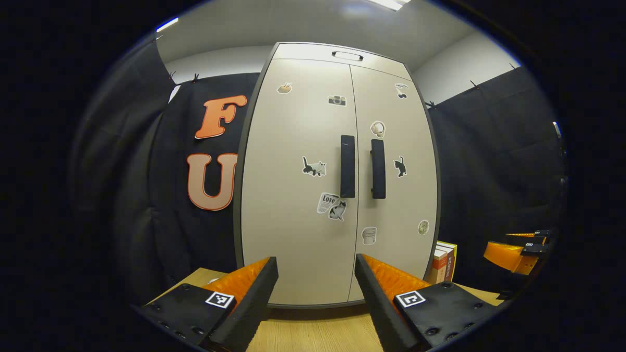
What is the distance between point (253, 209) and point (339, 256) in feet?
0.73

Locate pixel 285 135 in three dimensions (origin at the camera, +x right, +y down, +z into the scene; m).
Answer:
(-0.061, -0.102, 0.356)

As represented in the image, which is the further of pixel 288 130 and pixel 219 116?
pixel 219 116

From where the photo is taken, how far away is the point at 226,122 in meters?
0.79

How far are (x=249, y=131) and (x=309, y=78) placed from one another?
9.31 inches

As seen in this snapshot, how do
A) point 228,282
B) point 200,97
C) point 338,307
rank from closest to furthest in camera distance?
point 228,282 < point 338,307 < point 200,97

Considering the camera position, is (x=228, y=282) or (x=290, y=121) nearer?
(x=228, y=282)

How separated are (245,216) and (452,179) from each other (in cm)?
123.6

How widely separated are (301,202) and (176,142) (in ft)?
2.93

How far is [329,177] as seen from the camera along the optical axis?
13.84 inches

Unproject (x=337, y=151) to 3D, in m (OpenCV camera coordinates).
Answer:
(0.053, -0.062, 0.361)

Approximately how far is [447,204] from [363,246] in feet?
3.21

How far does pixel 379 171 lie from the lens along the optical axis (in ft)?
1.09

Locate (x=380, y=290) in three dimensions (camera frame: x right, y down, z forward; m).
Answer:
(0.043, 0.082, 0.076)

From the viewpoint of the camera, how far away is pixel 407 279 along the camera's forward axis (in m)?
0.08

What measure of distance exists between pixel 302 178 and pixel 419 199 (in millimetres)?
305

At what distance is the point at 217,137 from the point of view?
0.77 metres

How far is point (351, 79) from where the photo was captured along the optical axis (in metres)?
0.40

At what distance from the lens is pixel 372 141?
348mm

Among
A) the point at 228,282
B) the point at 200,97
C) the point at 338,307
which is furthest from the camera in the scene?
the point at 200,97

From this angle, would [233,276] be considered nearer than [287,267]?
Yes

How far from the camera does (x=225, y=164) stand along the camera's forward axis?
0.76 metres

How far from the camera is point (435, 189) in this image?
37.6 cm
